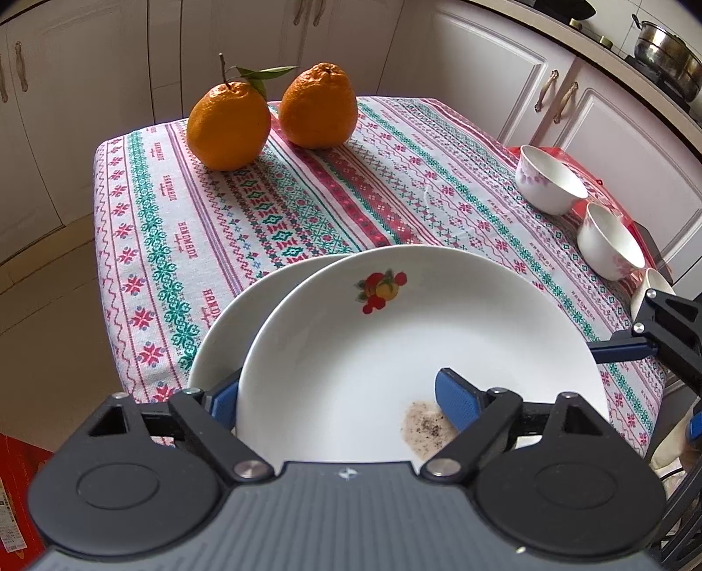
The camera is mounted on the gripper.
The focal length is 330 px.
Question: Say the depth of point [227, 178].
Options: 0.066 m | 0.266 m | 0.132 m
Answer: 0.266 m

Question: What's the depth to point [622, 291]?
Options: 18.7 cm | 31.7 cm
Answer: 31.7 cm

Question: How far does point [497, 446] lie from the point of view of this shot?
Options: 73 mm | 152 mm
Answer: 73 mm

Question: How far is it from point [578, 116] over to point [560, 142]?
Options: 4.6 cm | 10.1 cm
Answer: 10.1 cm

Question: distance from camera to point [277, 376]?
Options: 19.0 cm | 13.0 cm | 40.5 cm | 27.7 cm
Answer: 13.0 cm

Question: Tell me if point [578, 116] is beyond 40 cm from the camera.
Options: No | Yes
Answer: Yes

